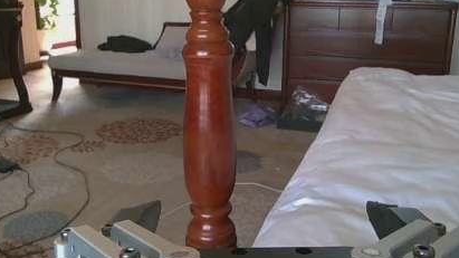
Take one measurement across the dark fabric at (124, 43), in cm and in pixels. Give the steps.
Real size ≈ 40.5 cm
Edges: (107, 42), (151, 46)
Size in pixels = √((151 − 107)² + (46 − 42)²) = 44 px
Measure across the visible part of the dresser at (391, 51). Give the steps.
Real size ≈ 114.4 cm
Edges: (284, 51), (451, 51)
Size in pixels = 451 − 284 = 167 px
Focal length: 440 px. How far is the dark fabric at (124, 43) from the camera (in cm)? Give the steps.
Depth = focal length × real size / size in pixels = 440 × 40.5 / 44 = 405.0 cm
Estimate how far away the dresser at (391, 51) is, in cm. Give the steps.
Depth = focal length × real size / size in pixels = 440 × 114.4 / 167 = 301.4 cm
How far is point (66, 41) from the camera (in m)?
5.48
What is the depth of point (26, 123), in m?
3.02
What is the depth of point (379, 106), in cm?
120.9
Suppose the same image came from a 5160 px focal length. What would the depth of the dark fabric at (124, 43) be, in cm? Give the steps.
Depth = focal length × real size / size in pixels = 5160 × 40.5 / 44 = 4749.5 cm
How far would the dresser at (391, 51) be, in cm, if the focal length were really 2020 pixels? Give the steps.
Depth = focal length × real size / size in pixels = 2020 × 114.4 / 167 = 1383.8 cm
